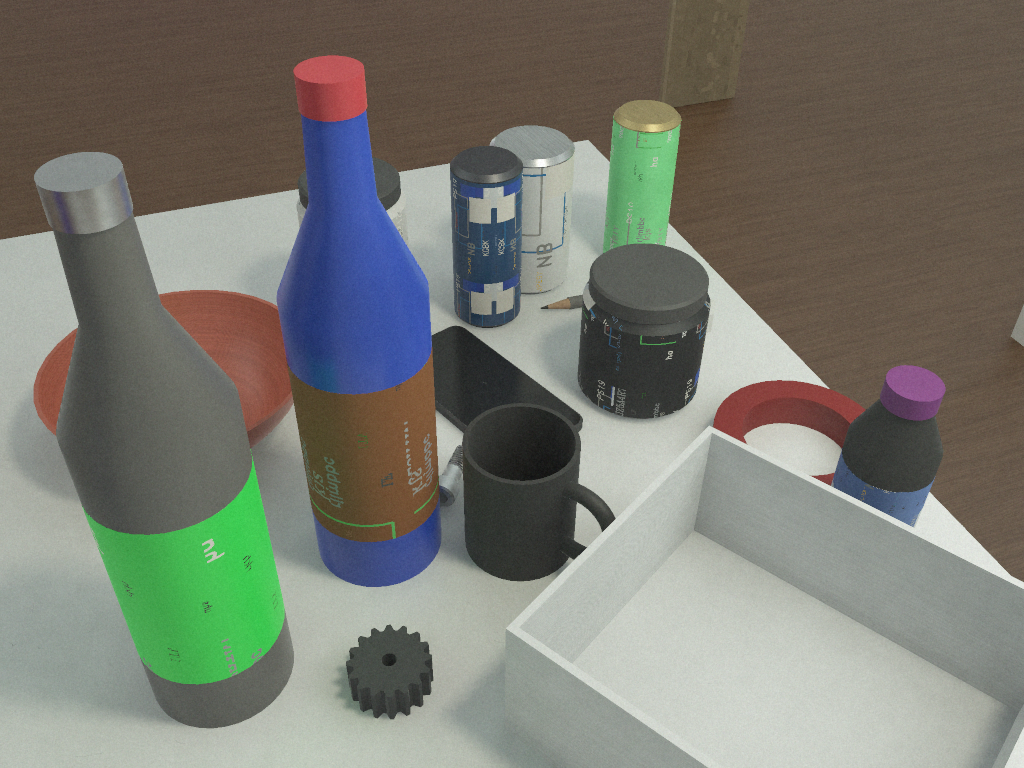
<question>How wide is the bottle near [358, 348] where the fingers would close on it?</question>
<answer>around 7.2 centimetres</answer>
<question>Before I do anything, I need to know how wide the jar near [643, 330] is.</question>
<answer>around 8.4 centimetres</answer>
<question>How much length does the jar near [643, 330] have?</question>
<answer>around 12.2 centimetres</answer>
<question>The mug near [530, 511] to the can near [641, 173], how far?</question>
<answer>around 34.5 centimetres</answer>
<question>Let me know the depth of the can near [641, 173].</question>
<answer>around 79.4 centimetres</answer>
